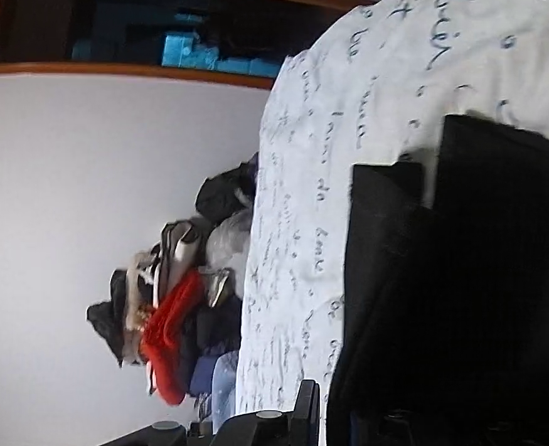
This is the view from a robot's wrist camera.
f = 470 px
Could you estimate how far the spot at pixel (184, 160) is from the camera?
261 centimetres.
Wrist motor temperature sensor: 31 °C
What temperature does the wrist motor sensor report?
31 °C
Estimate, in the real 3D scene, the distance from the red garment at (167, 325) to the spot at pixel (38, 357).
131 centimetres.
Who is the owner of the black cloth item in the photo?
Cannot be determined from the photo.
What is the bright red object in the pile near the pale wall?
It appears to be a piece of red fabric, possibly a garment.
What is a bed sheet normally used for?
Covering a mattress.
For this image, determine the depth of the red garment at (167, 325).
215 centimetres.
